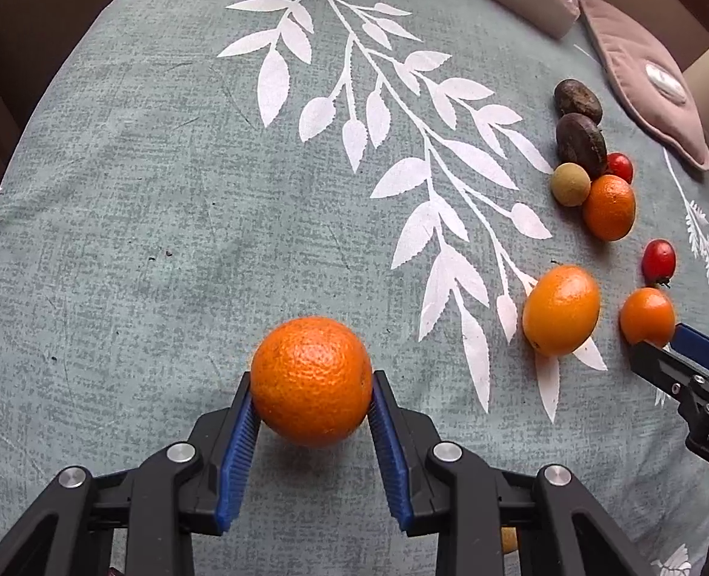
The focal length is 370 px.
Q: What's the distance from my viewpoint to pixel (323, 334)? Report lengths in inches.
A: 4.2 in
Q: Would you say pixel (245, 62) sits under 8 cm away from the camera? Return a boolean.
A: false
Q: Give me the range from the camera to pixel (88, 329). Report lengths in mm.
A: 121 mm
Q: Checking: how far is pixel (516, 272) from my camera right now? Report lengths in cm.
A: 17.8 cm
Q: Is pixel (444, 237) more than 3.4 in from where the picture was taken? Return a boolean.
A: true
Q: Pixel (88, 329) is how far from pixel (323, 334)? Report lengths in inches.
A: 3.9 in
